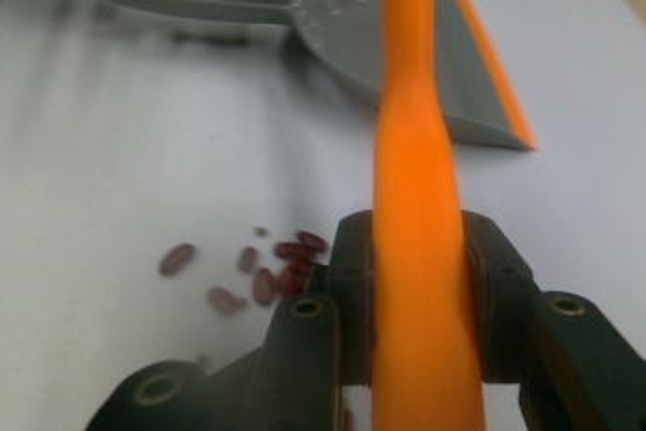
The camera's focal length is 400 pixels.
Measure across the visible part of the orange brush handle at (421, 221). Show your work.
Actual span ≈ 2.0 cm
Opposite edges: (372, 221), (461, 221)
Span in the image = 461 − 372 = 89 px
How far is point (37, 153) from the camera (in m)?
0.192
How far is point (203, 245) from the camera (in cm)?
18.1
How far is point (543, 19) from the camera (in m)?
0.348
